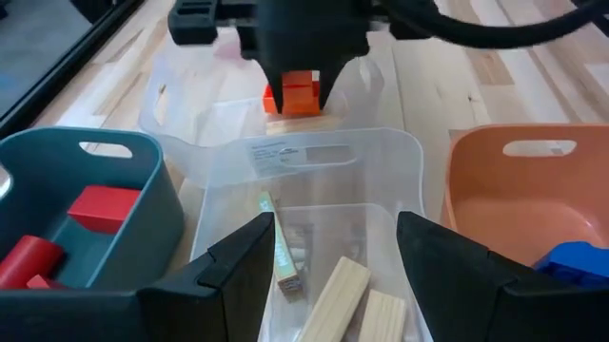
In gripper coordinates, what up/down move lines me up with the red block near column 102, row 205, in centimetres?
down by 5.4 centimetres
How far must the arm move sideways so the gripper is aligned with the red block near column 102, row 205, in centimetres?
left by 17.8 centimetres
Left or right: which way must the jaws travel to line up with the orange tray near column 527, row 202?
right
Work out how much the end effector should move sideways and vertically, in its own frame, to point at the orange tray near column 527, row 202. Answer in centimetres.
right by 16.7 centimetres, then down by 5.1 centimetres
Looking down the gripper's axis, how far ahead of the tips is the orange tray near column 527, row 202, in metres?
0.128 metres
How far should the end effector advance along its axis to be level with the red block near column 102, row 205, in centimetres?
12.9 centimetres
